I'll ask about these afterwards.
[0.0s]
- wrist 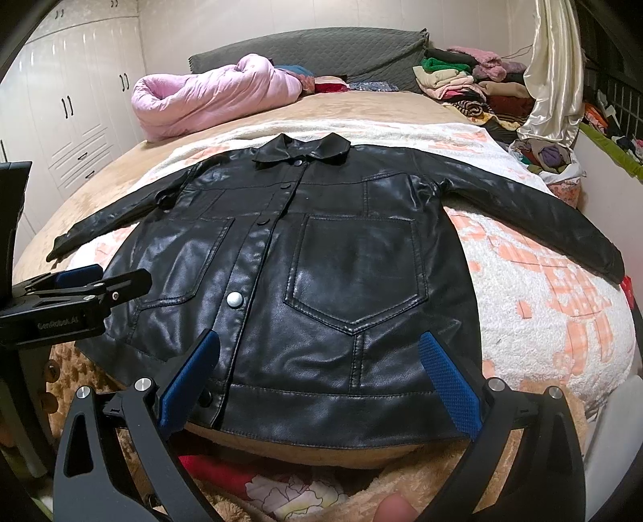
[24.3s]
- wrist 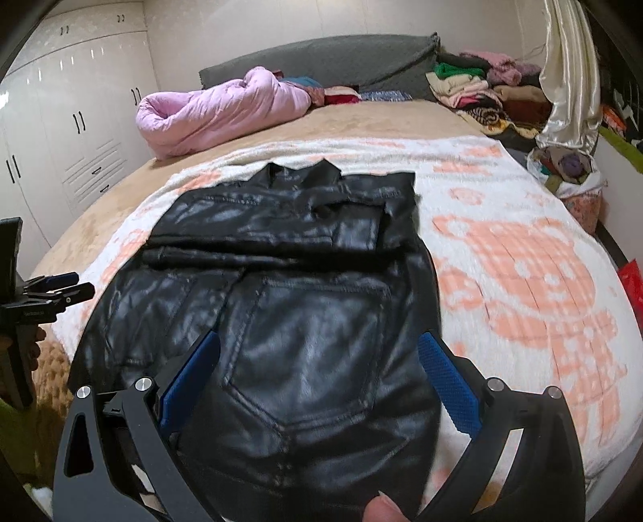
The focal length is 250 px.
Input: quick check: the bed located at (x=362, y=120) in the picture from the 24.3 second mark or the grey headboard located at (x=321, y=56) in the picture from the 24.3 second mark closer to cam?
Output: bed
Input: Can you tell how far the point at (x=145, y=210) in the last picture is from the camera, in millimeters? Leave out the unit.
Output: 544
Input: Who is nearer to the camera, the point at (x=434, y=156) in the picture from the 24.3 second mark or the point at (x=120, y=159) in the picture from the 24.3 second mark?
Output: point at (x=434, y=156) in the picture from the 24.3 second mark
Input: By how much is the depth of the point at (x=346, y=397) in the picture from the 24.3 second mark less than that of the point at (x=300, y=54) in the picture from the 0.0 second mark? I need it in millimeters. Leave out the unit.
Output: 1349
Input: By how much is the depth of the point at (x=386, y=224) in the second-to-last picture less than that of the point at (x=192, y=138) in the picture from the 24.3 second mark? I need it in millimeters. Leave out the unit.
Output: 686
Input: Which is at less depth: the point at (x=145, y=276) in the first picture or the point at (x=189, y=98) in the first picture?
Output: point at (x=145, y=276) in the first picture
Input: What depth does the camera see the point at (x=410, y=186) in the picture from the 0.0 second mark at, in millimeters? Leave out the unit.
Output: 326
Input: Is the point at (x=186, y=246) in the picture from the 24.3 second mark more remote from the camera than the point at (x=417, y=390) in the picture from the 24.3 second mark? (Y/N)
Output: Y.
